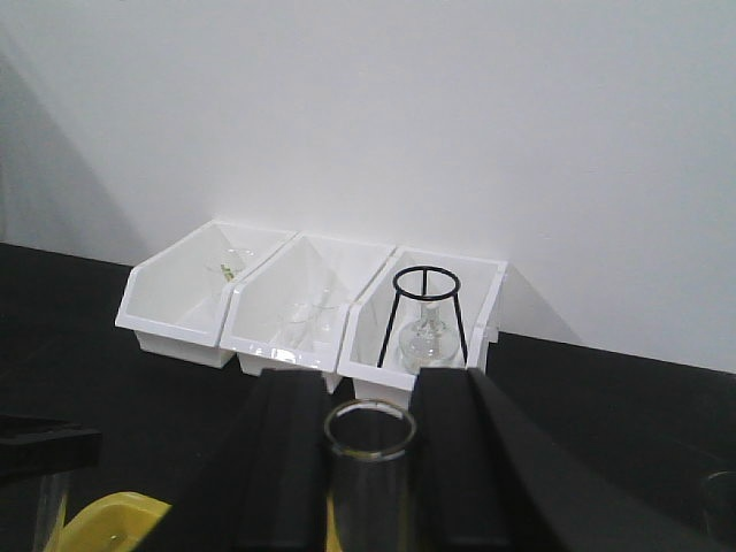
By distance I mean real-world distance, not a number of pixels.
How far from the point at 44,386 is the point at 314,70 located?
0.537 metres

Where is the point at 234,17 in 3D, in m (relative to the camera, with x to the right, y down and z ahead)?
(-0.181, -0.325, 0.764)

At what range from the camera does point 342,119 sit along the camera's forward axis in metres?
0.772

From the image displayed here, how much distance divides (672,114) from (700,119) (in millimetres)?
30

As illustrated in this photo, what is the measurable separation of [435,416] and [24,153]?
3.658ft

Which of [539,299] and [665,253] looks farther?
[539,299]

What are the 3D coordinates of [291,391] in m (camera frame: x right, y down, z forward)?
(-0.015, 0.026, 0.113)

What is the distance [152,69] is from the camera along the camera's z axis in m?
0.840

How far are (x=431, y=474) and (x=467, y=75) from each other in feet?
2.188

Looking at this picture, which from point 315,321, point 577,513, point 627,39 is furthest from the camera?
point 315,321

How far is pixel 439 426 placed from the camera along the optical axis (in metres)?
0.097

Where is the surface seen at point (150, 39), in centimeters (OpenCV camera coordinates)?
(-31.5, -31.8, 82.2)

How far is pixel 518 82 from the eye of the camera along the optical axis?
0.676 meters

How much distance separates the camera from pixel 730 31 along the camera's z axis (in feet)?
1.922

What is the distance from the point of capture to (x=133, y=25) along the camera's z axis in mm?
821

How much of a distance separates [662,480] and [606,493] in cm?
60.1

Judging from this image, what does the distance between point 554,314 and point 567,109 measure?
27.9 centimetres

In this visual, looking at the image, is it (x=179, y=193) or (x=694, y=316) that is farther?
(x=179, y=193)

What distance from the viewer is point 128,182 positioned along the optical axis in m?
0.950

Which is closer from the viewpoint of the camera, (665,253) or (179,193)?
(665,253)

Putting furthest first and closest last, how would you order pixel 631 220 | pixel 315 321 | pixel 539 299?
pixel 315 321
pixel 539 299
pixel 631 220

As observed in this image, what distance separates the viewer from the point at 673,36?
1.984 ft

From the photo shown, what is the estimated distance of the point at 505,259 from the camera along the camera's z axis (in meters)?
0.777
